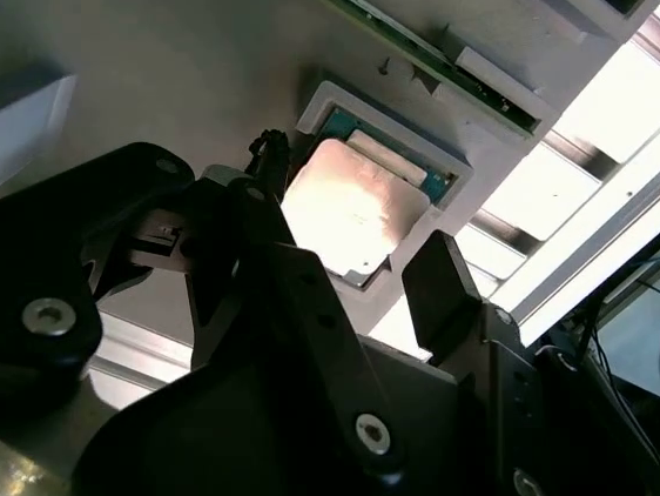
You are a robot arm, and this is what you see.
<question>At what distance from the camera does the surface at 573,324 appear in millimetres?</question>
<answer>1232 mm</answer>
<question>What depth does the camera see the surface at 345,344 at in millimetres?</question>
<answer>79 mm</answer>
<question>how far away is the surface at 195,182 from the camera in this shot
Report lengths in millimetres.</question>
<answer>111 mm</answer>
<question>Which is nearer in depth, the surface at 570,297 or the surface at 11,198?</question>
<answer>The surface at 11,198</answer>
<question>What depth would a depth sensor at the camera report for the surface at 486,108 in millimetres?</question>
<answer>127 mm</answer>
